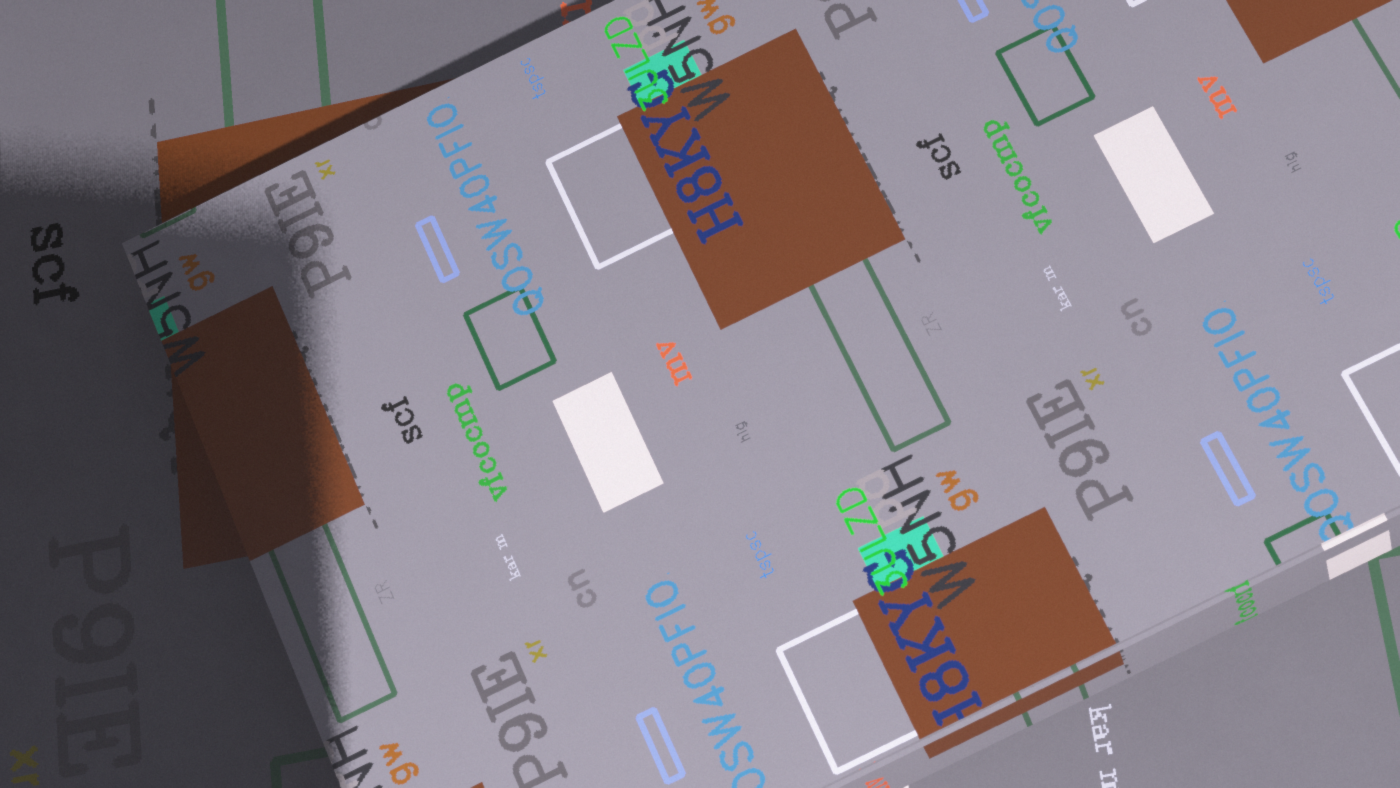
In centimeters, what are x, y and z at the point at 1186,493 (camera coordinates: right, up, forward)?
(8.1, -1.7, 63.2)

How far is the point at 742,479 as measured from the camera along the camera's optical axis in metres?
0.650

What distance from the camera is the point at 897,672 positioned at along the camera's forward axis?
0.630 m

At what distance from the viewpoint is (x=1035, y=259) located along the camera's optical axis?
2.149 feet

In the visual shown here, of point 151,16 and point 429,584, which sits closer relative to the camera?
point 429,584

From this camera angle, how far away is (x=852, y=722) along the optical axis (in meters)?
0.628

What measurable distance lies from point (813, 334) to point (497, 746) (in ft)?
0.294

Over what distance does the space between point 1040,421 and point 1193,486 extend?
2.9 cm

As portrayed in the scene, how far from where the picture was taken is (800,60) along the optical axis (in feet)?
2.233

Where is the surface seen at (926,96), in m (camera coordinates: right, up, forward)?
(0.040, 0.053, 0.672)

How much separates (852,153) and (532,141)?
5.9 cm

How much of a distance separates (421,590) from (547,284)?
60 mm

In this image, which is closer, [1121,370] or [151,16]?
[1121,370]

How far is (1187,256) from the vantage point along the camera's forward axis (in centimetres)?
64.9

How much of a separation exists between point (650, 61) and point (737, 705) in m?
0.125

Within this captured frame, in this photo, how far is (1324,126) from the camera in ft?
2.143

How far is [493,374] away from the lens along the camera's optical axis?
2.194 ft

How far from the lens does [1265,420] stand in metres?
0.634

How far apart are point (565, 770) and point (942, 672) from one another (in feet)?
0.214

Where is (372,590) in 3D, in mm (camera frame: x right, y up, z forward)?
(-57, -34, 657)

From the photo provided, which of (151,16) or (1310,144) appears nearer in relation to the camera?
(1310,144)
